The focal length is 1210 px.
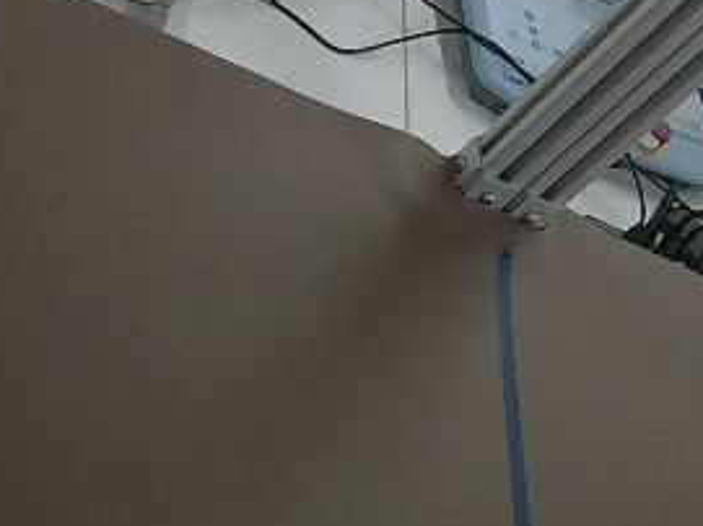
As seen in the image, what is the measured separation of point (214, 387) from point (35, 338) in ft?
0.26

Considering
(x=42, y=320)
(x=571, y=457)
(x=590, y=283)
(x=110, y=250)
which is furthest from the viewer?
(x=590, y=283)

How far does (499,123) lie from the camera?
68.8 centimetres

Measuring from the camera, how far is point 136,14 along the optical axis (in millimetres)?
797

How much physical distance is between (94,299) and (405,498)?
16.7 centimetres

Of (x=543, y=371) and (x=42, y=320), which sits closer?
(x=42, y=320)

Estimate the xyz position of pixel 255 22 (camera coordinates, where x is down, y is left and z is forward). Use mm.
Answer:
(-170, 67, 867)

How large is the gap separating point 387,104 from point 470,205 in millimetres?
212

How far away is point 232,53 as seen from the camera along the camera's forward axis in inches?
32.84

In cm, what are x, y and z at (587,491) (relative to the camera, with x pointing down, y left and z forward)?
(12.2, -12.5, 63.3)

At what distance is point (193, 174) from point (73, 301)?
104mm

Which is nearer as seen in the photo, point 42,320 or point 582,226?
point 42,320

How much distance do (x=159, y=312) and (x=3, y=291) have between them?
6.8cm

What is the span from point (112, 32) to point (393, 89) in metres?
0.32

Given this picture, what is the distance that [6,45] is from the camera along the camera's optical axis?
0.59 metres

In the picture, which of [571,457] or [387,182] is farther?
[387,182]

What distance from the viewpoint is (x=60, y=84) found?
1.945 feet

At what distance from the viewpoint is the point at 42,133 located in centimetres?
56.9

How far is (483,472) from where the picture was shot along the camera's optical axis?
601 mm

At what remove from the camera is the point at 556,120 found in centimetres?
65.7

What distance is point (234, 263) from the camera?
0.59 metres

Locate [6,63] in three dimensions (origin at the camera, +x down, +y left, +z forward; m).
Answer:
(-0.092, 0.158, 0.581)

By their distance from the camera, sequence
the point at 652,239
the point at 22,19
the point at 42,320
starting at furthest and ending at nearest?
1. the point at 652,239
2. the point at 22,19
3. the point at 42,320
